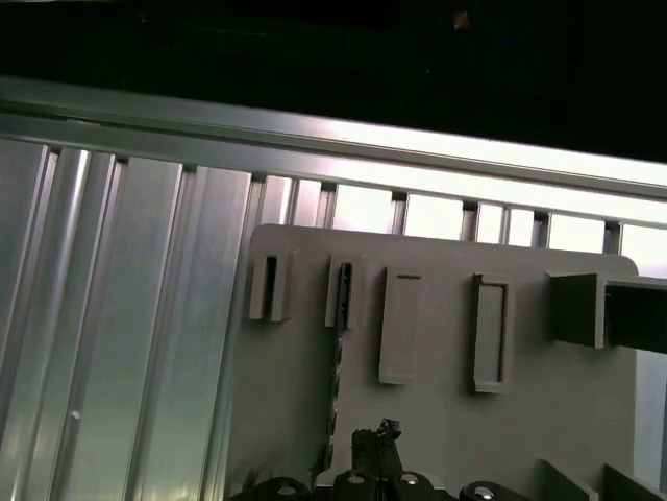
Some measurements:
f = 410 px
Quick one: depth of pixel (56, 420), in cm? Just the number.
21.8
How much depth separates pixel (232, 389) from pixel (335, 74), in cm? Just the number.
79.2
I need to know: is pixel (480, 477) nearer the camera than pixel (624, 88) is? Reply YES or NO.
YES.
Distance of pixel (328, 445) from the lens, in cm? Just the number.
20.6
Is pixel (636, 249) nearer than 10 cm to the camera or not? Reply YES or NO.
NO.
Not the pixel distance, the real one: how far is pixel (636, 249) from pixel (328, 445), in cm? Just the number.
19.7
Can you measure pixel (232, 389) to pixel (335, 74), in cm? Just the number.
94.7
